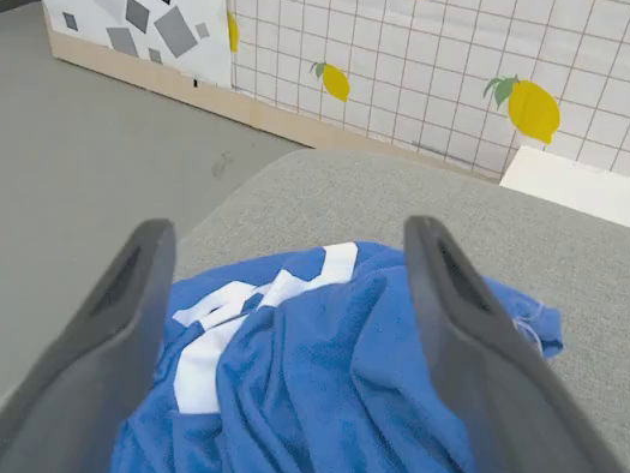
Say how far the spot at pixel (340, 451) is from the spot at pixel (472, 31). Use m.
They're about 0.822 m apart.
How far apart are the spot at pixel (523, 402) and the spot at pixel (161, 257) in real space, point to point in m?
~0.058 m
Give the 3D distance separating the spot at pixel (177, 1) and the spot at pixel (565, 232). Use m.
It comes to 0.974 m.
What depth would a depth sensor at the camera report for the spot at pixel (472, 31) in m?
Close to 0.904 m.
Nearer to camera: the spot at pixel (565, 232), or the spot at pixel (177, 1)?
The nearer one is the spot at pixel (565, 232).
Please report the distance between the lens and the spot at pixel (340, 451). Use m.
0.223 m or so.
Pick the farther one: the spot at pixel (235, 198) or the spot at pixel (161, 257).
The farther one is the spot at pixel (235, 198).
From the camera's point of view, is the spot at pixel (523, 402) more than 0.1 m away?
No
